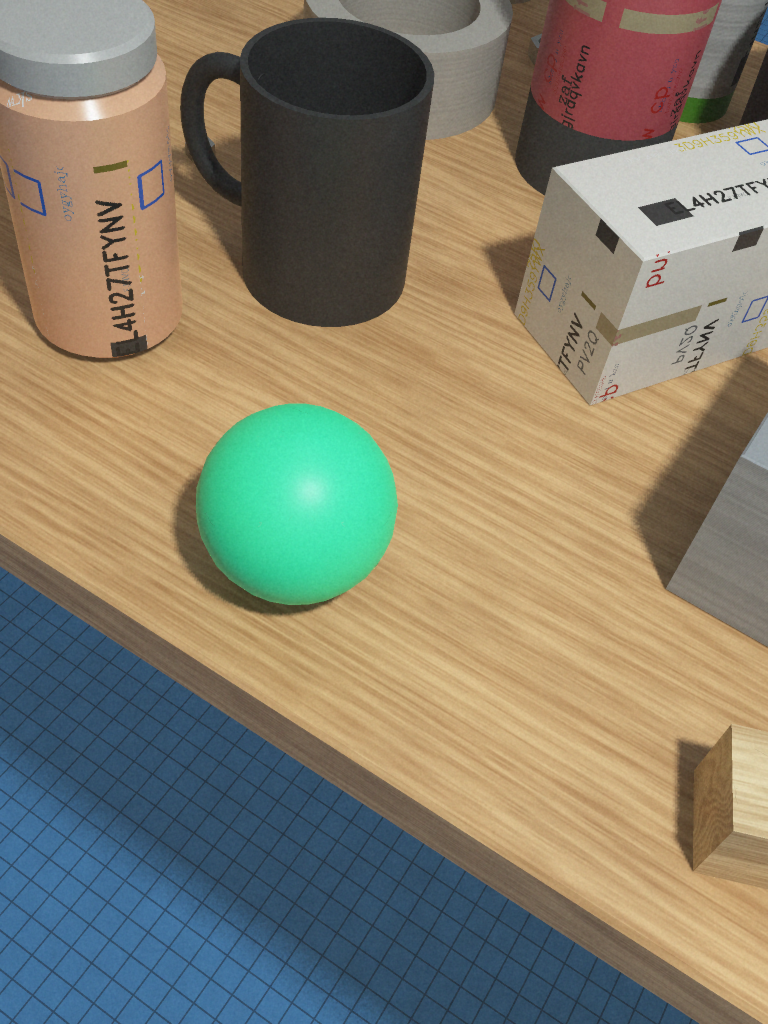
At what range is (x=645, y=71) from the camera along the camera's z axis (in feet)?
1.513

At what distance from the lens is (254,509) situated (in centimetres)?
30.9

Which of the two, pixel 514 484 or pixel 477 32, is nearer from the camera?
pixel 514 484

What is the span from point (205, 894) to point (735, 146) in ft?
2.849

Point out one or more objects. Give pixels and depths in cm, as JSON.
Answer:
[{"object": "ball", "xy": [296, 504], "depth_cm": 30.7}, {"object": "mug", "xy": [321, 166], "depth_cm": 38.3}]

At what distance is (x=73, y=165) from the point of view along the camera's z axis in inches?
13.53

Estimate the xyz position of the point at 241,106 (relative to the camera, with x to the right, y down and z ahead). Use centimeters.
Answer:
(-5.5, -15.6, 39.4)

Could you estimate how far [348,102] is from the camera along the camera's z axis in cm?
43.9

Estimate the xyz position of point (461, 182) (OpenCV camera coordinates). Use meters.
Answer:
(0.040, -0.168, 0.523)

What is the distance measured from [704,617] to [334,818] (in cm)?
79.2

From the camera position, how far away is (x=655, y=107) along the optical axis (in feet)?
1.567

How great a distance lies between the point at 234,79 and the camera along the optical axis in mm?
412

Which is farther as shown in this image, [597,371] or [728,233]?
[597,371]

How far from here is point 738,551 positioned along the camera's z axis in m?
0.343

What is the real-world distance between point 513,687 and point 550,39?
312 millimetres

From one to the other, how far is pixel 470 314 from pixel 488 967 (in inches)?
30.41

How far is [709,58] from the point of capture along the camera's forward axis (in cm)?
55.1

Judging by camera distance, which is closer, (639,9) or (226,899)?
(639,9)
